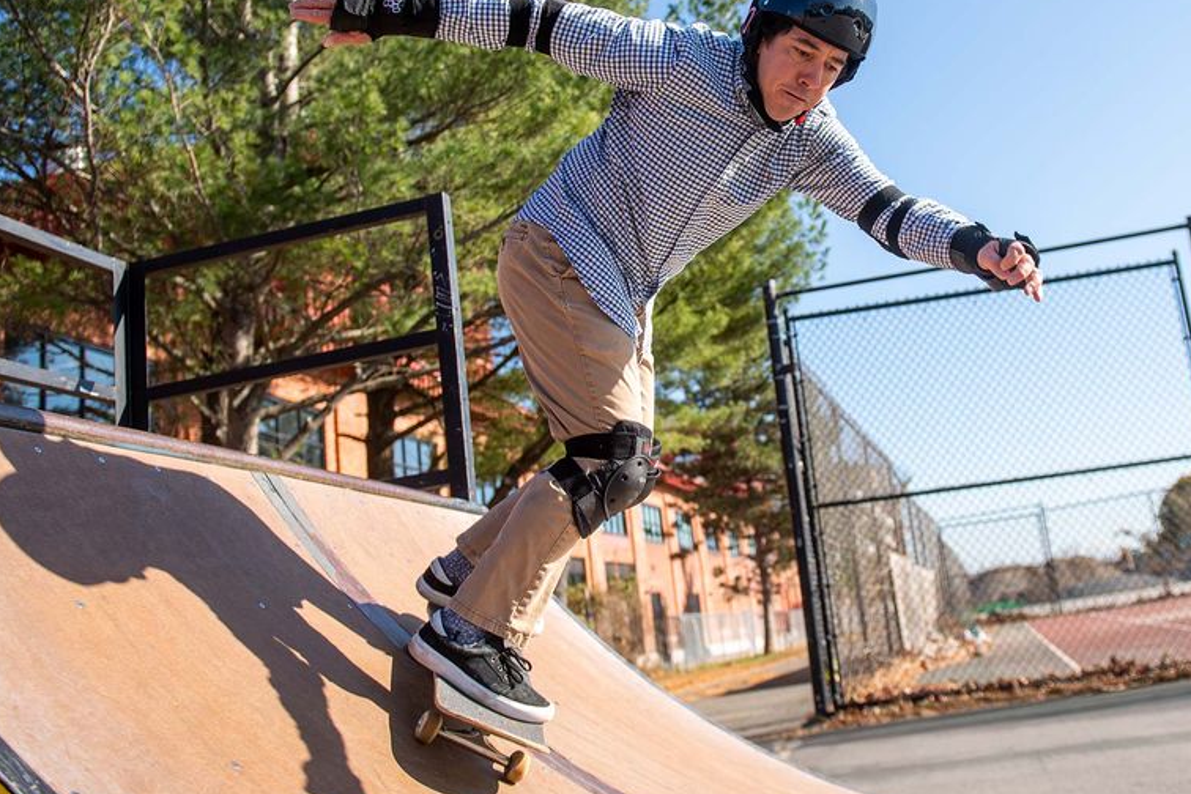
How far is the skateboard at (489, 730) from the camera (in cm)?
216.2
